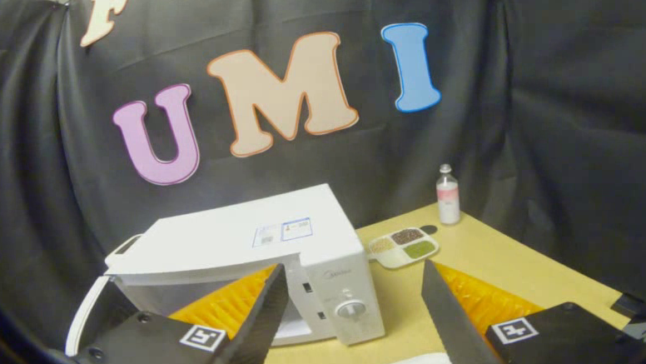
By what amount is the spot at column 131, row 67 deeper than the spot at column 256, row 291? Roughly is fine. Reply in plain English.
The additional distance from the camera to the spot at column 131, row 67, beyond the spot at column 256, row 291, is 46 cm.

Work out how far the spot at column 494, row 226 is from the camera's viewpoint. Roughly is fine. Reply in plain English.
The range from the camera to the spot at column 494, row 226 is 90 cm.

Estimate how far from the lens the spot at column 451, row 147 is. Roughly is fine. Reply in plain English.
The camera is separated from the spot at column 451, row 147 by 77 cm.

Check whether the distance from the camera to the spot at column 572, row 135 is below 100 cm.
yes

Do you think the spot at column 428, row 252 or the spot at column 532, row 129 is closer to the camera? Reply in plain English.
Weighing the spot at column 428, row 252 against the spot at column 532, row 129 for camera distance, the nearer is the spot at column 428, row 252.

Please compute the straight-line distance between the spot at column 131, row 67 and the spot at column 428, row 252. Roughly is fine. Reply in plain English.
The real-world distance between the spot at column 131, row 67 and the spot at column 428, row 252 is approximately 101 cm.

